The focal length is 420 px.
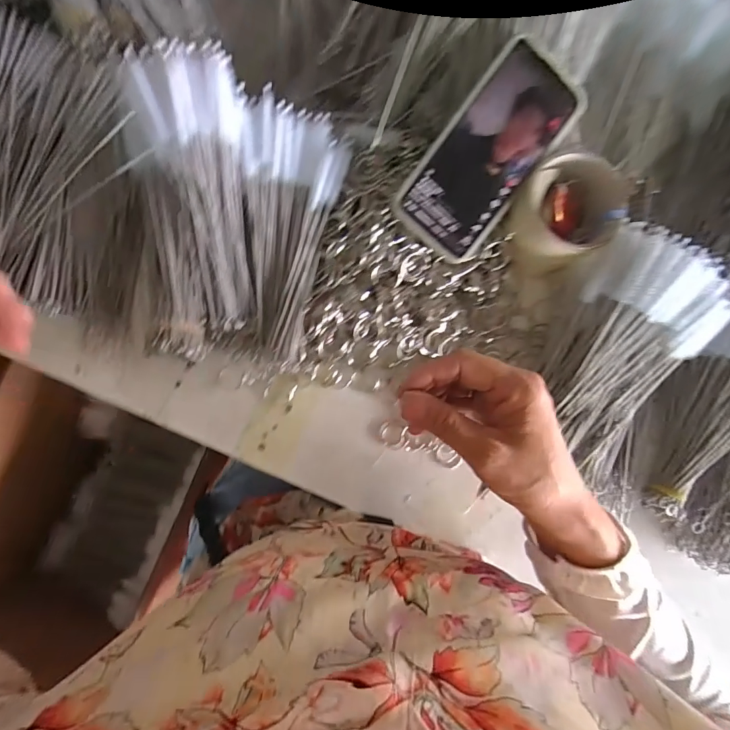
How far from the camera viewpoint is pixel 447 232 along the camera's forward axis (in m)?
0.348

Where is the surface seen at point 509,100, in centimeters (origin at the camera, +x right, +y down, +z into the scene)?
(11.3, -20.7, 32.8)

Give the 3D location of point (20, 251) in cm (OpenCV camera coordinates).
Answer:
(-28.5, -9.4, 34.6)

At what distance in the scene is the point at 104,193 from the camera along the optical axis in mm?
354

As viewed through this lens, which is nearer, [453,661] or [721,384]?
[453,661]

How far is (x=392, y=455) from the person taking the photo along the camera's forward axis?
38.7cm

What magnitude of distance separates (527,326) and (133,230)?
374 mm

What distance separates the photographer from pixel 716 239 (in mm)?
399

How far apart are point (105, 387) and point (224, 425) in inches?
4.33

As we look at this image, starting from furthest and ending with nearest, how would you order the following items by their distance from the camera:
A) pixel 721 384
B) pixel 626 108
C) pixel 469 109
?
pixel 626 108 > pixel 721 384 > pixel 469 109

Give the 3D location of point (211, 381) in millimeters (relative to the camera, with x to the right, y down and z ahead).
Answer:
(-138, 15, 376)

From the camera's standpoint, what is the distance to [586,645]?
231 millimetres

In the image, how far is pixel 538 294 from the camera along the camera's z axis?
1.355 ft

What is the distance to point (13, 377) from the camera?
61.6cm

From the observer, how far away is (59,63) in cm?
35.3

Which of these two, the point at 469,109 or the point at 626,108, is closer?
the point at 469,109

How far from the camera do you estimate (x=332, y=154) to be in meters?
0.345

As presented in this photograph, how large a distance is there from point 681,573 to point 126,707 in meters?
0.467

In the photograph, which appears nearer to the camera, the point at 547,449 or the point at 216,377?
the point at 547,449

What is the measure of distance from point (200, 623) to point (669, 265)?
0.391m

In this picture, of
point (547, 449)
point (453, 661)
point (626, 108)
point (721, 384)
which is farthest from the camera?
point (626, 108)

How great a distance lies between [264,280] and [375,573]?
9.56 inches

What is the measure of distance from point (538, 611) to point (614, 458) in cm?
19.8
